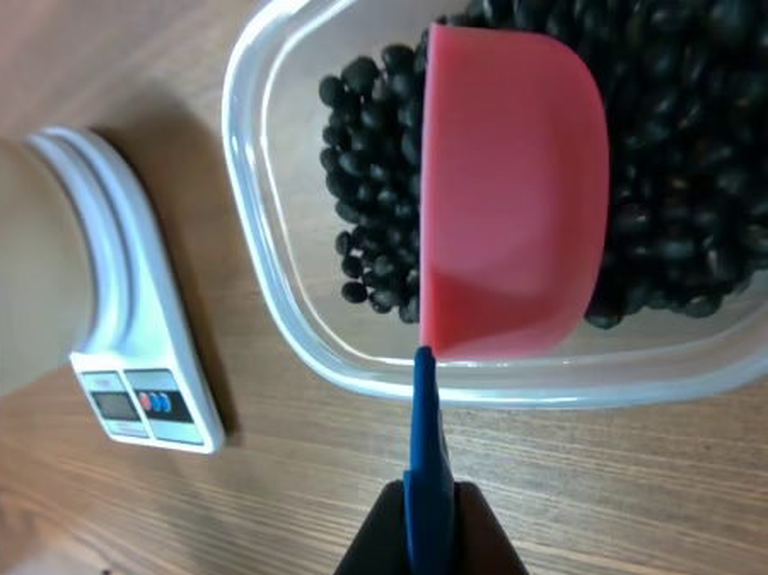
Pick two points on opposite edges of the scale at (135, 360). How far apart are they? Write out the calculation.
Real size: about 21.7 cm
Edges: (60, 128), (164, 447)
Apparent size = sqrt((164 - 60)^2 + (447 - 128)^2) = 336 px
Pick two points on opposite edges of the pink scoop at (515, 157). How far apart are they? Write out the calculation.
Real size: about 7.1 cm
Edges: (515, 33), (515, 357)
Apparent size = 357 - 33 = 324 px
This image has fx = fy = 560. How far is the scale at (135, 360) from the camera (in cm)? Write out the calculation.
Distance = focal length * real size / apparent size = 560 * 21.7 / 336 = 36.2 cm
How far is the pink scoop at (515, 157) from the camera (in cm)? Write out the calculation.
Distance = focal length * real size / apparent size = 560 * 7.1 / 324 = 12.3 cm
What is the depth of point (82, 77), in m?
0.348
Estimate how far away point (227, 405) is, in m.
0.353
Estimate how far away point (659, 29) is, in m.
0.124
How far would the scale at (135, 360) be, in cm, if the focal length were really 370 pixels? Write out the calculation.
Distance = focal length * real size / apparent size = 370 * 21.7 / 336 = 23.9 cm
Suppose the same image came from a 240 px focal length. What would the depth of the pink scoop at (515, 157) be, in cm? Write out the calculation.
Distance = focal length * real size / apparent size = 240 * 7.1 / 324 = 5.3 cm
